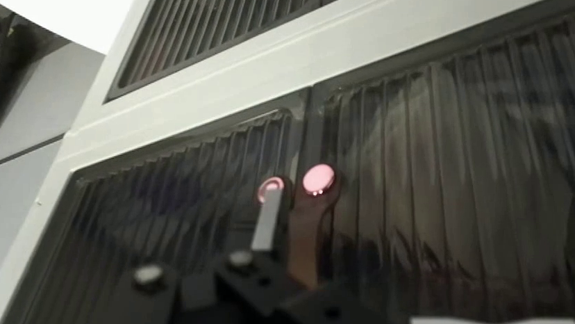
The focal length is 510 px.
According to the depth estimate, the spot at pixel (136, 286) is 0.11 metres from the camera.
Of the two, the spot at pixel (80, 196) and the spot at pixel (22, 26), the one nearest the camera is the spot at pixel (80, 196).
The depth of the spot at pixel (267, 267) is 0.11 metres.
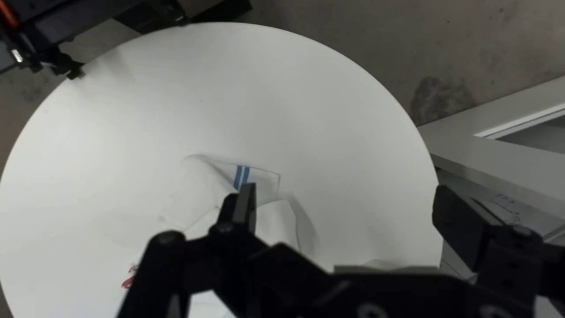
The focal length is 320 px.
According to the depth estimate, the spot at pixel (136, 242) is 0.68 metres from the camera.
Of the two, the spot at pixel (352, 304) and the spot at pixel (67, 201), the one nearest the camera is the spot at pixel (352, 304).
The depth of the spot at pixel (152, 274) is 0.09 metres.
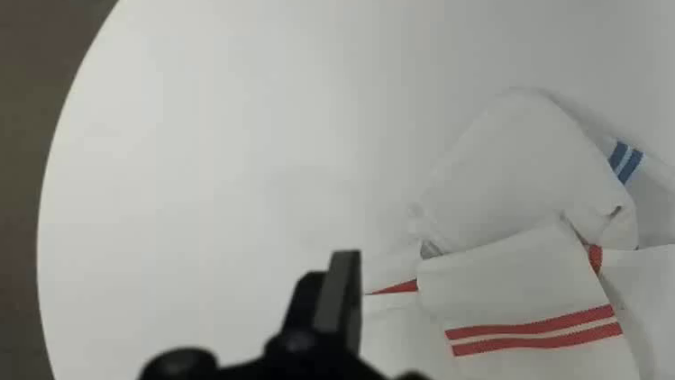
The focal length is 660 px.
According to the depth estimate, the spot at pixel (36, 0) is 1.59 metres from the camera.
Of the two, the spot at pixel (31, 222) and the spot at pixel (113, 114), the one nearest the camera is the spot at pixel (113, 114).
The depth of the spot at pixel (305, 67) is 0.60 metres.
